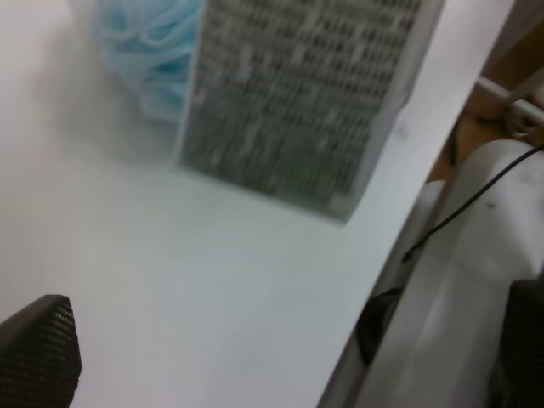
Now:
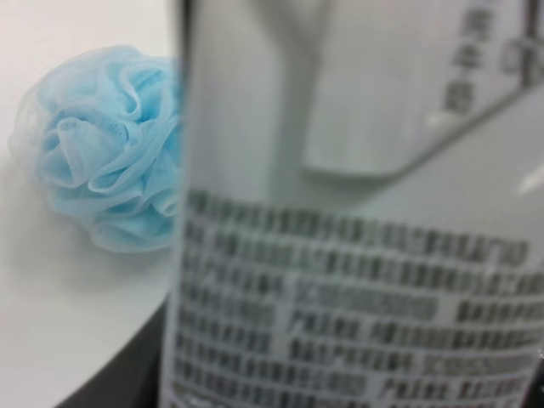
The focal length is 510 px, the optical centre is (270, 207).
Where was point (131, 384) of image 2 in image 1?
on the gripper
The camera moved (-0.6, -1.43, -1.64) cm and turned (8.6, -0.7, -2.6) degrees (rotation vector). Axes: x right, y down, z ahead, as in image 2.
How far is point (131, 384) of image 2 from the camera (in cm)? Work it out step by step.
In image 1: it moves with the camera, so can't triangulate
Depth by eye ≈ 8.0 cm
